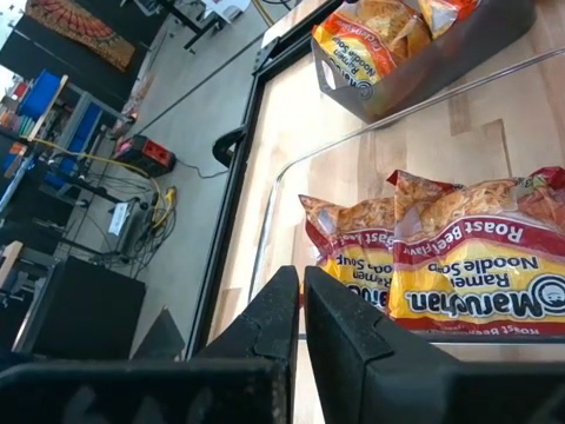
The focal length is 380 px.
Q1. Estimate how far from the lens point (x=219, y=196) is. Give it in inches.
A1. 98.2 in

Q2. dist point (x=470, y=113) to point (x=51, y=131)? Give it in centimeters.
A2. 498.0 cm

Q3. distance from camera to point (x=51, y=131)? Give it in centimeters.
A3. 432.4 cm

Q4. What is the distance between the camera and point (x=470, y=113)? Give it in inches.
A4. 13.9 in

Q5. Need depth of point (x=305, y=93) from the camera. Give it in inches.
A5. 22.7 in

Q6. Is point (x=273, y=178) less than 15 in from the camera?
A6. no

